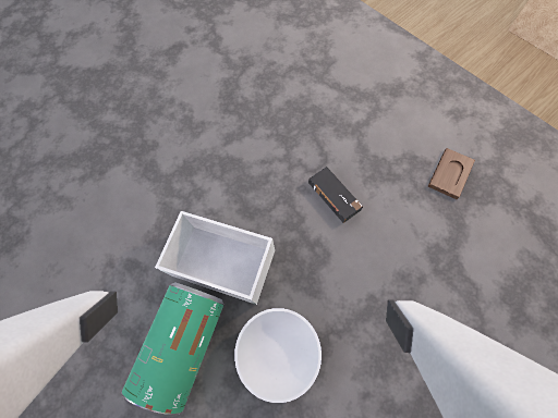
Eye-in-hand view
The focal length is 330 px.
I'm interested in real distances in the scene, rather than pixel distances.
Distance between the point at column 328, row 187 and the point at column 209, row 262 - 0.185 m
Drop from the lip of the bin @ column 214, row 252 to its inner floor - 0.052 m
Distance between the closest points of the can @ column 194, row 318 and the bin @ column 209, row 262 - 0.008 m
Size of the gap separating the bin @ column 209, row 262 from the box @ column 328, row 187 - 0.095 m
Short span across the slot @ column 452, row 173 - 0.020 m
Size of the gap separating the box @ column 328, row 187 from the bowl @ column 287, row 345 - 0.134 m
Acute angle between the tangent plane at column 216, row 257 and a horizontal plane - 0°
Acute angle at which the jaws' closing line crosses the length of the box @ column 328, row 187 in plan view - 52°
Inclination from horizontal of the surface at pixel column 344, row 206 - 0°
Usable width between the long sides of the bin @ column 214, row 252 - 0.066 m
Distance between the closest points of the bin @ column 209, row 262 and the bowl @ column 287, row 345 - 0.013 m
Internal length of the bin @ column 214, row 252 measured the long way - 0.110 m
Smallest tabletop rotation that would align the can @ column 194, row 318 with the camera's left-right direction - 71°
